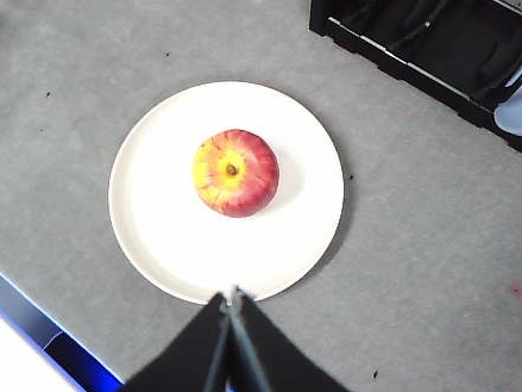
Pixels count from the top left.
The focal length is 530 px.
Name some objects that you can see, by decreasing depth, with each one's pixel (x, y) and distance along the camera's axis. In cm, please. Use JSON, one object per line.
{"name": "white plate", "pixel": [190, 252], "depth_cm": 45.4}
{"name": "red and yellow apple", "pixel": [236, 173], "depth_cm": 42.2}

